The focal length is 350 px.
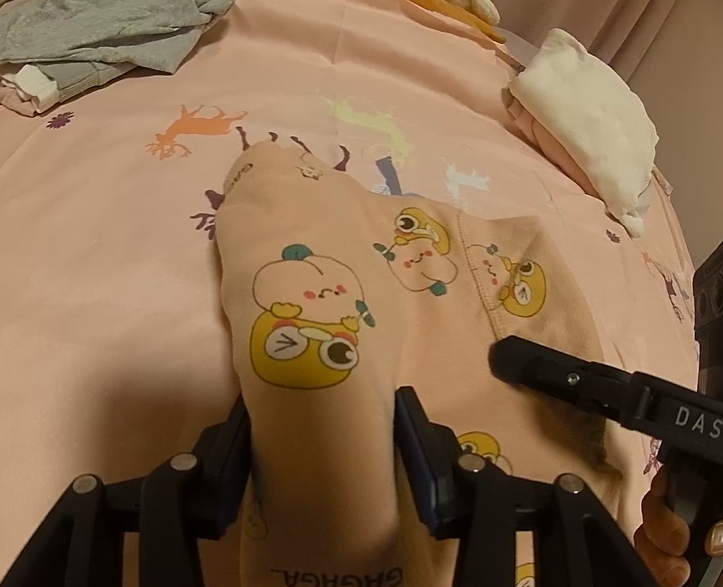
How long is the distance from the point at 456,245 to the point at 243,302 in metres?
0.111

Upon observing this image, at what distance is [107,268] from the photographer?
132 millimetres

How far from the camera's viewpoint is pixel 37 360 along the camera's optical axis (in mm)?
95

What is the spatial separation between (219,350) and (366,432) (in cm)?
7.4

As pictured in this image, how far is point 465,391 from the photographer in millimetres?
136

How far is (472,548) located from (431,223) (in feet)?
0.489

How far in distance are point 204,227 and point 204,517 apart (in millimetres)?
143

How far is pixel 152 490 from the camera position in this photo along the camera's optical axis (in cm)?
5.7

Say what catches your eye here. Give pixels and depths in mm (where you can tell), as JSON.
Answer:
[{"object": "gray garment", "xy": [102, 24]}, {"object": "pink bed cover", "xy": [46, 279], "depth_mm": 114}, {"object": "small peach garment", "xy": [329, 290], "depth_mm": 113}]

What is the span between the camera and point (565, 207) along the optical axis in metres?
0.347

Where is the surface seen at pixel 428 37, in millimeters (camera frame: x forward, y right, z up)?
(375, 100, 351)

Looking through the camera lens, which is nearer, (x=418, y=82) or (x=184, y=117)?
(x=184, y=117)

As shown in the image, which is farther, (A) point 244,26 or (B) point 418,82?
(B) point 418,82

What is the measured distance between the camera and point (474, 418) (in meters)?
0.130

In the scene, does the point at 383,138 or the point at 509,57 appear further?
the point at 509,57

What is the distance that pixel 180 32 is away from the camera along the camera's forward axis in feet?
0.809

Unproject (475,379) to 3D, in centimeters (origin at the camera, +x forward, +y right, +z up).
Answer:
(14.0, 4.9, -3.6)

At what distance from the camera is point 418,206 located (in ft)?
0.580
